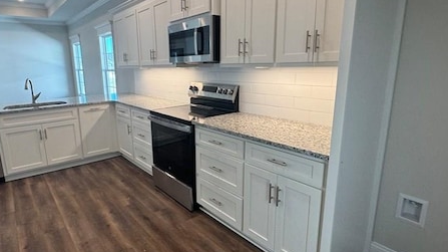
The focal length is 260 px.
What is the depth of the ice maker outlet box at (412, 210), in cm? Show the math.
Edges: (397, 206), (426, 214)
True span ~ 20.0 cm
Span in the image = sqrt((426 - 397)**2 + (214 - 206)**2) = 30 px
Distance = focal length * true span / span in the image = 260 * 20.0 / 30 = 173.3 cm
